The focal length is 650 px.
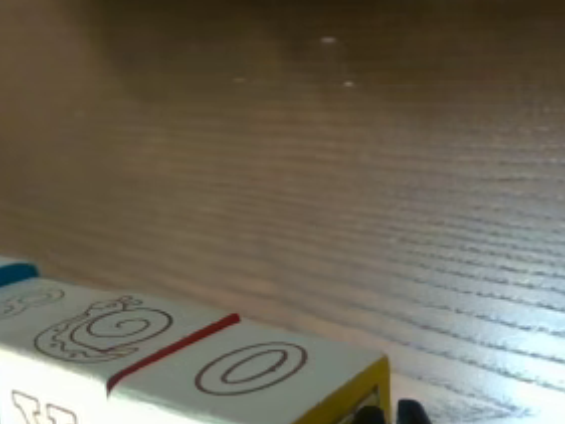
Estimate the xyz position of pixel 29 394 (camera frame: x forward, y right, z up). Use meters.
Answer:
(0.119, -0.043, -0.032)

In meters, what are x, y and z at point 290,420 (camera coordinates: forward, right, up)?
(0.091, 0.001, -0.029)

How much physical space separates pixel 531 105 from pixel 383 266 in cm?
7.8

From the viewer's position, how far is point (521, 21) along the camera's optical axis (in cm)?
19.0

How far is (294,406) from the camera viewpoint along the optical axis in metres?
0.094

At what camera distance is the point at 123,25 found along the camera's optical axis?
295 millimetres

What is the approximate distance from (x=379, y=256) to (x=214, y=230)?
80mm

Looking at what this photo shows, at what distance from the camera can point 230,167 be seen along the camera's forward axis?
271 mm

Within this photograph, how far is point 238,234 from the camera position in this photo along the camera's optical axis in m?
0.275

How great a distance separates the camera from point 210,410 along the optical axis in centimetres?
9.5

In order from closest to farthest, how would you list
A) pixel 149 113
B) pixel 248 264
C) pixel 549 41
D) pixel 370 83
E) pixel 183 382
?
pixel 183 382 → pixel 549 41 → pixel 370 83 → pixel 248 264 → pixel 149 113

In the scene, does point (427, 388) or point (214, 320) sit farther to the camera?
point (427, 388)

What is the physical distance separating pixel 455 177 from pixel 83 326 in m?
0.130

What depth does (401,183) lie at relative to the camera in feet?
0.737

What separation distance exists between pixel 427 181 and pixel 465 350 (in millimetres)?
60

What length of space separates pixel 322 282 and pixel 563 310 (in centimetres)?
9.2

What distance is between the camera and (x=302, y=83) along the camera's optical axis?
24.3cm

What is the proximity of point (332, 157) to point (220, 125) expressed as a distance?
0.180ft

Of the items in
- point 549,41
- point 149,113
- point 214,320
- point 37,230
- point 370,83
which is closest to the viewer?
point 214,320

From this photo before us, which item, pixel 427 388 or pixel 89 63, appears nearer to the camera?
pixel 427 388

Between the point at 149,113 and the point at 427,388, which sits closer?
the point at 427,388

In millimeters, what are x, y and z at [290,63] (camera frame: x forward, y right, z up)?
(245, 4, 55)

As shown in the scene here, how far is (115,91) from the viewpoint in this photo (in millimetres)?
306
